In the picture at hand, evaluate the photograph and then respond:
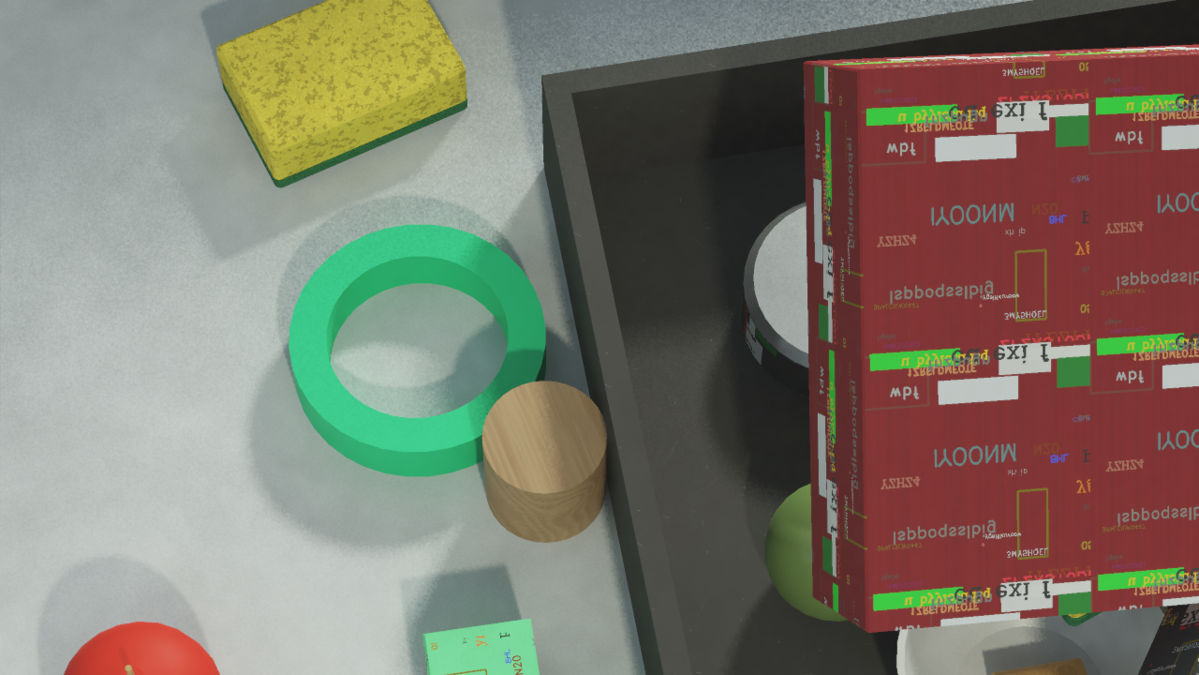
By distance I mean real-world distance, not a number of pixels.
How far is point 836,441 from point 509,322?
0.22 m

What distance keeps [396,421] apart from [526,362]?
0.196ft

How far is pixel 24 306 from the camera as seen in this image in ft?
4.49

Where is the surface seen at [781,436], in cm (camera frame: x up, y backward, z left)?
(-4.1, -133.9, -7.6)

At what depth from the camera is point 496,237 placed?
138.5 centimetres

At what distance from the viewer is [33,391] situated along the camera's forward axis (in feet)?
4.43

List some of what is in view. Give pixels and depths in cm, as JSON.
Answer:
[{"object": "cylinder", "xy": [545, 461], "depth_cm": 128.3}, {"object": "sponge", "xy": [340, 82], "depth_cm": 138.2}]

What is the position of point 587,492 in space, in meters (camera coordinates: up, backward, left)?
(-0.062, -1.292, 0.005)

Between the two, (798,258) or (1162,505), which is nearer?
(1162,505)

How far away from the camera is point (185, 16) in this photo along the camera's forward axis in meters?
1.44

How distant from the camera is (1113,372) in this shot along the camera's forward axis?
1152 mm

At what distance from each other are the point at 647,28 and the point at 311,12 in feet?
0.50

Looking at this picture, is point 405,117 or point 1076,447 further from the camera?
point 405,117

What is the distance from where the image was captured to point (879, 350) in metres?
1.13

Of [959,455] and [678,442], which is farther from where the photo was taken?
[678,442]

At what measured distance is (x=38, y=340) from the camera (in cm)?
136.2

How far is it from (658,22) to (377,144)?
5.51 inches

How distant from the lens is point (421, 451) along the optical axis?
1312 millimetres
